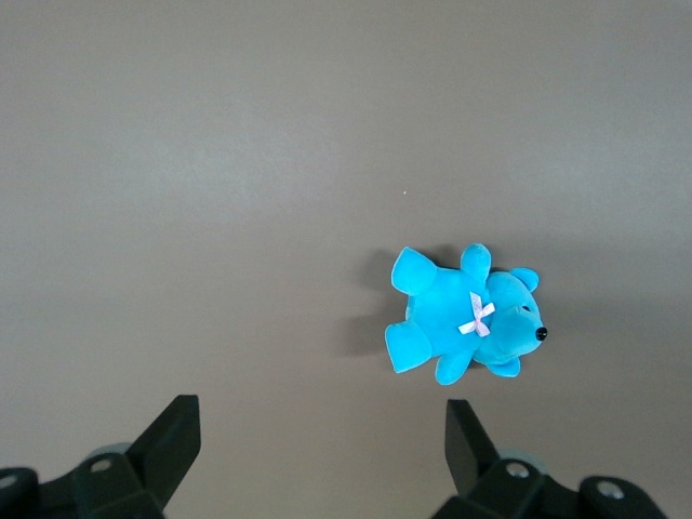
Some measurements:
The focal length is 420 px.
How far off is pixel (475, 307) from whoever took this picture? 20.0 inches
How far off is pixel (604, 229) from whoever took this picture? 20.6 inches
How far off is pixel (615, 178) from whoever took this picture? 20.2 inches
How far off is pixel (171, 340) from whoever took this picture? 22.4 inches
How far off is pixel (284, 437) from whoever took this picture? 23.1 inches
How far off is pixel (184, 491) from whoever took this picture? 25.0 inches
